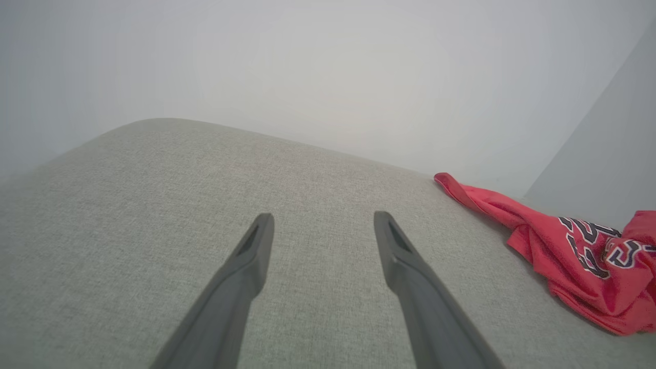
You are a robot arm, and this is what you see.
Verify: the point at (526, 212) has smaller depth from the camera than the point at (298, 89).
Yep.
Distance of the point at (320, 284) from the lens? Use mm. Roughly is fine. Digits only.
202
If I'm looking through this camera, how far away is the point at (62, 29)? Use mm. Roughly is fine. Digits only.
537
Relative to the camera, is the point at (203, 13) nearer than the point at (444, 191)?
Nope.
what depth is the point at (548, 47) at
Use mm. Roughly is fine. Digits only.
499
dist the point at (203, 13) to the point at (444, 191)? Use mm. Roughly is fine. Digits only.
578
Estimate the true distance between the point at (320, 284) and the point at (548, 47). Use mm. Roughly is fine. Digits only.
659
